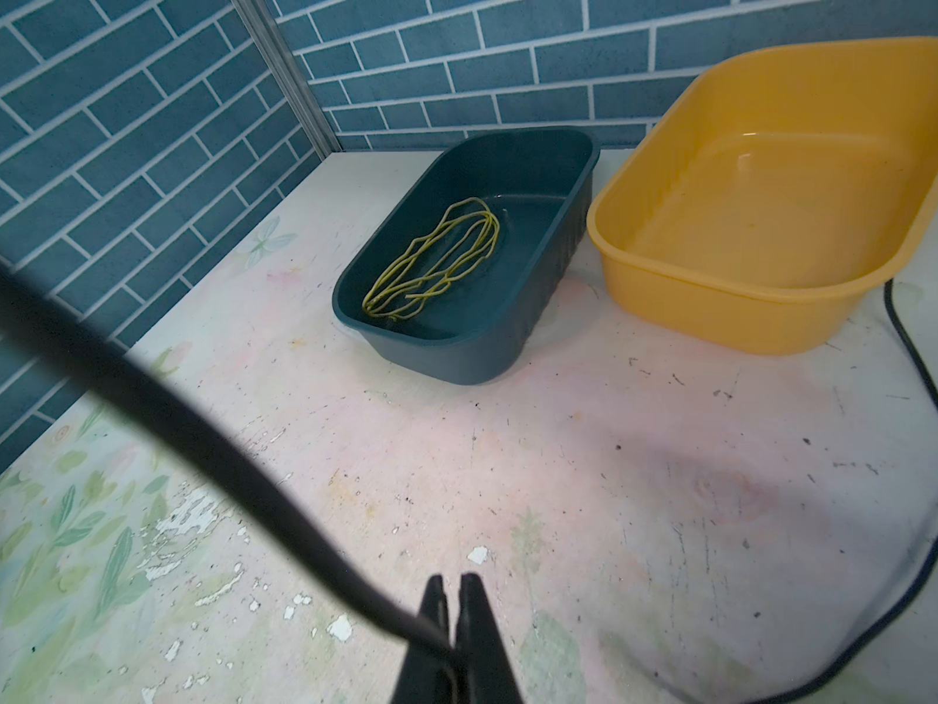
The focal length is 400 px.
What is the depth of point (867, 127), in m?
0.299
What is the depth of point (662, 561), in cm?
20.7
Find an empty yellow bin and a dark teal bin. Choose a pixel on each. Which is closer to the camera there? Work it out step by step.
Empty yellow bin: pixel (731, 317), depth ≈ 22.8 cm
Dark teal bin: pixel (456, 359), depth ≈ 27.0 cm
Comparison: 22.8 < 27.0
Closer: empty yellow bin
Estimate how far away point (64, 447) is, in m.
0.464
